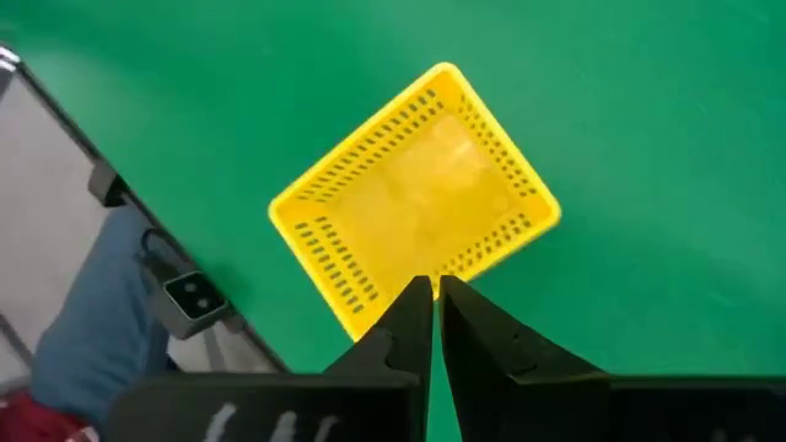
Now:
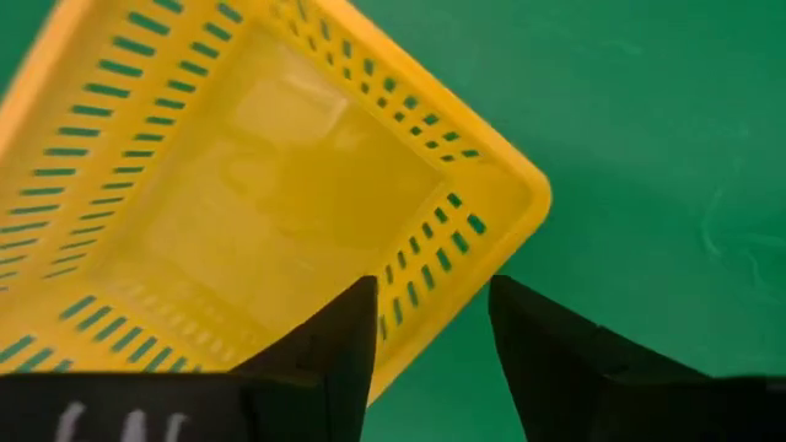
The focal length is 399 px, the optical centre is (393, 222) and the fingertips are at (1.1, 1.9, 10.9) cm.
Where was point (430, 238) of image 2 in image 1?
[503, 231]
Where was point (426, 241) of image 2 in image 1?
[501, 232]
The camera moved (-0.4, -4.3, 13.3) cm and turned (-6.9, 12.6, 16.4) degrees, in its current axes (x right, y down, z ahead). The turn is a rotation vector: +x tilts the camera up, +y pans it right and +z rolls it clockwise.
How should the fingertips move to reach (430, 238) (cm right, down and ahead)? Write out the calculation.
In image 1: (503, 231)
Lens distortion: small
Without the rotation = (503, 231) rotated by (6.9, -12.6, -16.4) degrees = (406, 165)
Shift in y = 165 - 238 = -73 px
Pixels from centre = 165 - 222 = -57 px
Depth = (focal length * move down - pixels from centre * move ahead) / shift = (399 * (-4.3) - (-57) * 13.3) / (-73) = (-1715.7 - (-758.1)) / (-73) = -957.6 / (-73) = 13.1 cm
Right of the camera = (x - centre x) * depth / focal length = (430 - 393) * 13.1 / 399 = 1.2 cm
Down from the camera = (y - centre y) * depth / focal length = (238 - 222) * 13.1 / 399 = 0.5 cm
Offset = (right, down, depth) - fingertips = (1.2, 0.5, 13.1) - (1.1, 1.9, 10.9) = (0.1, -1.4, 2.2) cm
Between the fingers? no
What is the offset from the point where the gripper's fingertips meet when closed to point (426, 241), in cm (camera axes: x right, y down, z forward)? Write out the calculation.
In image 1: (501, 232)
Lens distortion: small
Without the rotation = (501, 232) rotated by (6.9, -12.6, -16.4) degrees = (404, 167)
Shift in y = 167 - 241 = -74 px
Pixels from centre = 167 - 222 = -55 px
Depth = (focal length * move down - pixels from centre * move ahead) / shift = (399 * (-4.3) - (-55) * 13.3) / (-74) = (-1715.7 - (-731.5)) / (-74) = -984.2 / (-74) = 13.3 cm
Right of the camera = (x - centre x) * depth / focal length = (426 - 393) * 13.3 / 399 = 1.1 cm
Down from the camera = (y - centre y) * depth / focal length = (241 - 222) * 13.3 / 399 = 0.6 cm
Offset = (right, down, depth) - fingertips = (1.1, 0.6, 13.3) - (1.1, 1.9, 10.9) = (0.0, -1.3, 2.4) cm
Between the fingers? no
